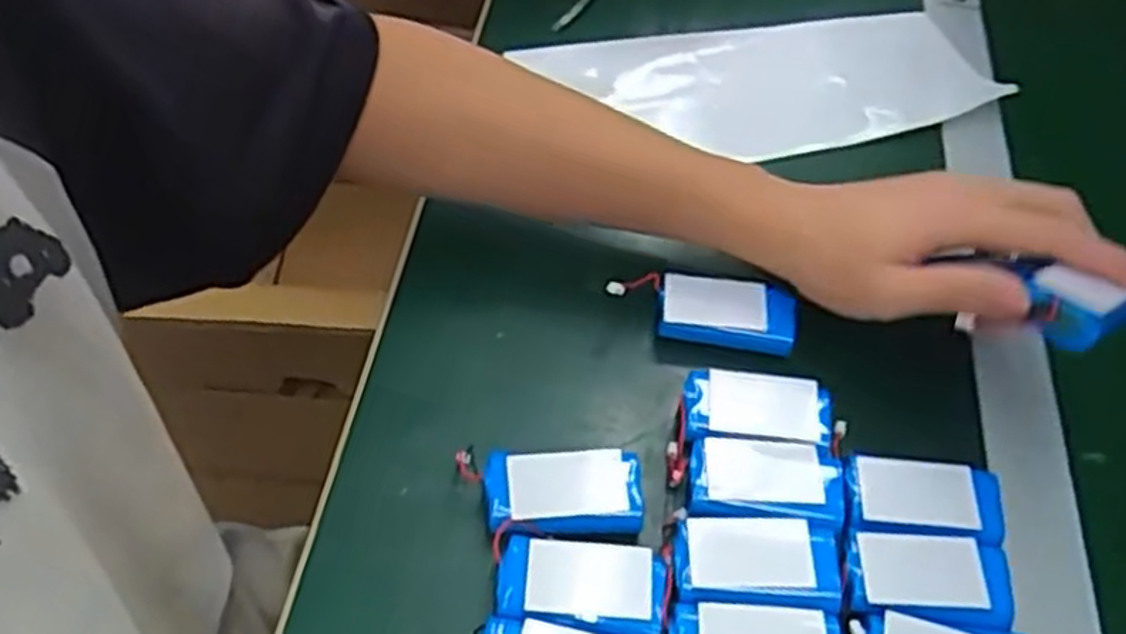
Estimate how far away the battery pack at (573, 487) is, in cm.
42.2
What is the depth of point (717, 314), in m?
0.485
